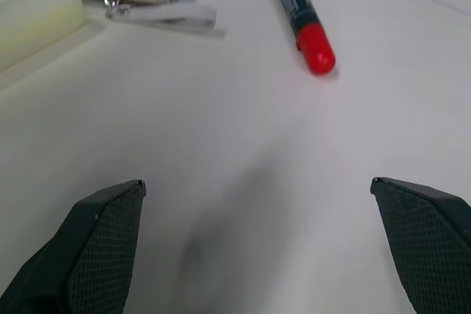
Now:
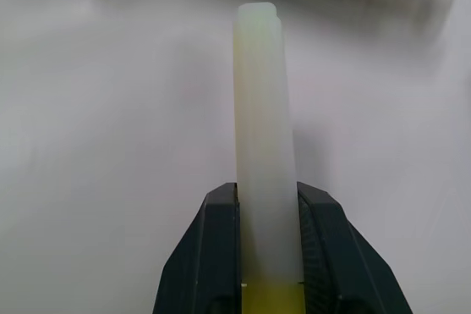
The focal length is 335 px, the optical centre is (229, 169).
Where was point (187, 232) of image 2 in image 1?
on the gripper
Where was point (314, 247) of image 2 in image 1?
on the gripper
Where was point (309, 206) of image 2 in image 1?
on the gripper
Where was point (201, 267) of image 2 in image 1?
on the gripper
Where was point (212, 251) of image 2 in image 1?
on the gripper
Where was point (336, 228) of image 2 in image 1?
on the gripper
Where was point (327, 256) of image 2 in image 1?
on the gripper
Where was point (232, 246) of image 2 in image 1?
on the gripper
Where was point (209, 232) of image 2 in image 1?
on the gripper
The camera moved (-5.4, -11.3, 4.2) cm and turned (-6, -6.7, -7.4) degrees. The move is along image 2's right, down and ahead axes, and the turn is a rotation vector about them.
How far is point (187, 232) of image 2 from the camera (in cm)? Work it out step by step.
Match in image 1: it moves with the camera, so can't triangulate
Depth by eye ~ 7.1 cm
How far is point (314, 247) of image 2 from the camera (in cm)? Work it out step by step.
Match in image 1: it moves with the camera, so can't triangulate
Depth by eye ~ 6.8 cm
